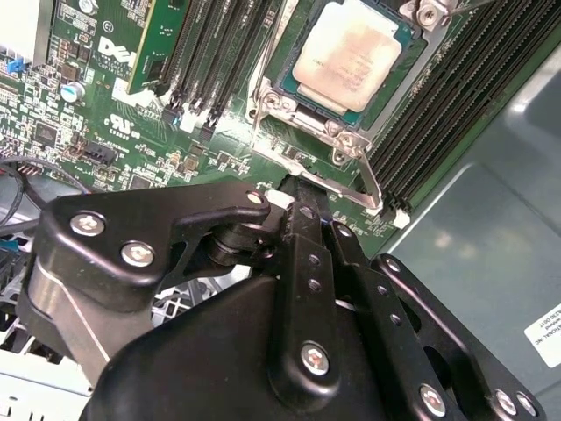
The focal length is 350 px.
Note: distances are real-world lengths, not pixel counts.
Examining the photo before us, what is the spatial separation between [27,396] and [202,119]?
0.623 ft

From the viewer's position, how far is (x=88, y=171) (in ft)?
0.697

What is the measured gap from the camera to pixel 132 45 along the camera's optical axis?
17.3 centimetres

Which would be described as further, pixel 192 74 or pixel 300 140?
pixel 300 140

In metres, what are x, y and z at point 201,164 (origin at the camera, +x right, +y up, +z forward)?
(-0.047, 0.027, 0.209)

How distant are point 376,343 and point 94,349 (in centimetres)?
5.7

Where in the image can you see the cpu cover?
(270, 98)

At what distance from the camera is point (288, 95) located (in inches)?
7.11

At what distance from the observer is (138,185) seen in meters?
0.217

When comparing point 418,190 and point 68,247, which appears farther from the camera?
point 418,190

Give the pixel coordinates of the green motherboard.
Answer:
[105,114]

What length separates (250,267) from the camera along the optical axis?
112mm

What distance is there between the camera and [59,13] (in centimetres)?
16.6

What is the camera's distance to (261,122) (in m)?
0.194

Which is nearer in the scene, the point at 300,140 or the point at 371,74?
the point at 371,74

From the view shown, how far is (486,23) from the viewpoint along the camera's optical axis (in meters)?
0.165

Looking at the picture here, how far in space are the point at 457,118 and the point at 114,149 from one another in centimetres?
19.6

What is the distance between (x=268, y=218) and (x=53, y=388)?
0.178m

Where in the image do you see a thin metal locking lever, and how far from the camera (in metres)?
[368, 180], 0.200 metres

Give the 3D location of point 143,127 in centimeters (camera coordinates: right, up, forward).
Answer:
(-7.7, 4.6, 19.7)
